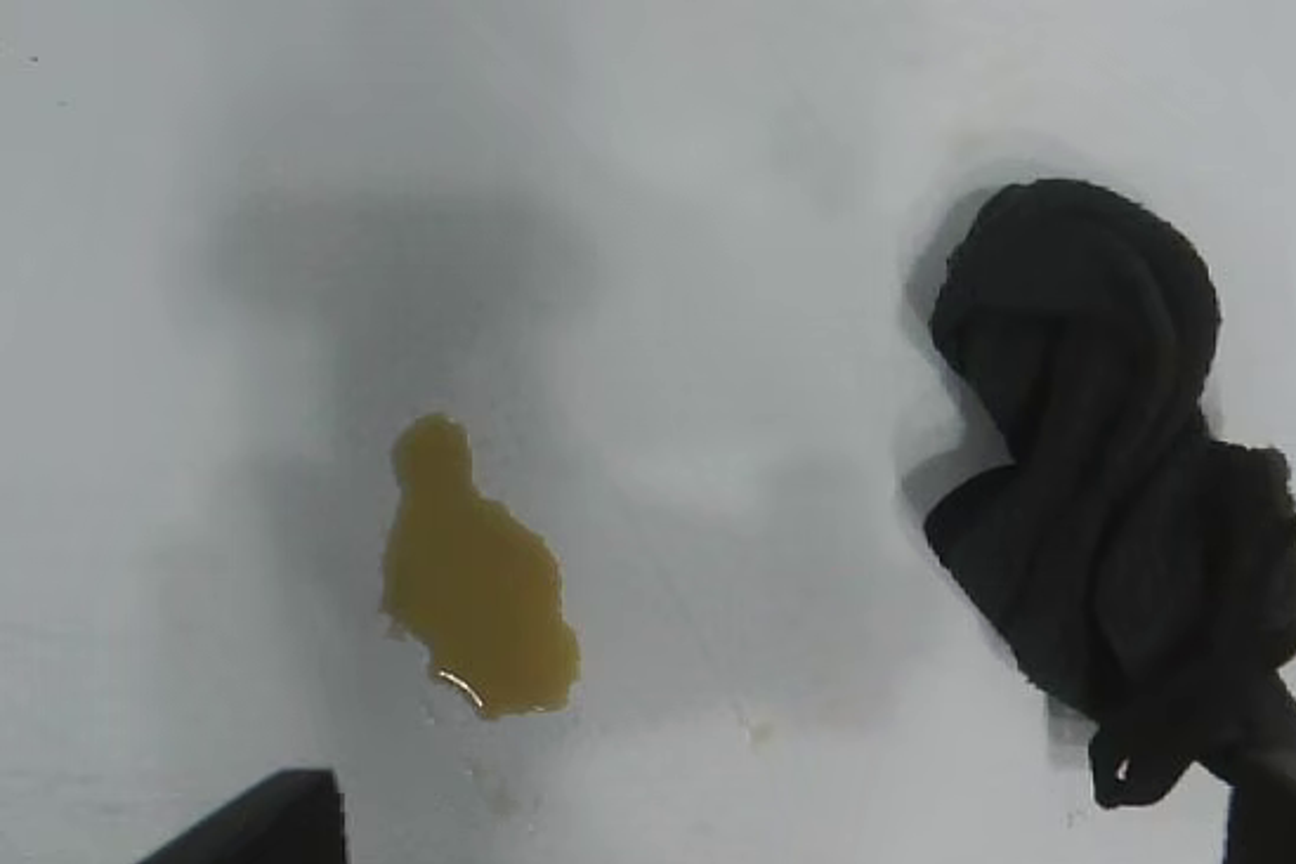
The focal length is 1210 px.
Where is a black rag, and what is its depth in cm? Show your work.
Pixel: (1136, 560)
Endpoints: (986, 207), (1218, 772)
Size in pixels = √((1218 - 986)² + (772 - 207)²) = 611 px
Actual size ≈ 12.0 cm
Distance from the camera = focal length · actual size / size in pixels = 1210 · 12.0 / 611 = 23.8 cm
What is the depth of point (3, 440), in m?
0.320
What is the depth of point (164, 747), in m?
0.311
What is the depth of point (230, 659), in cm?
30.7
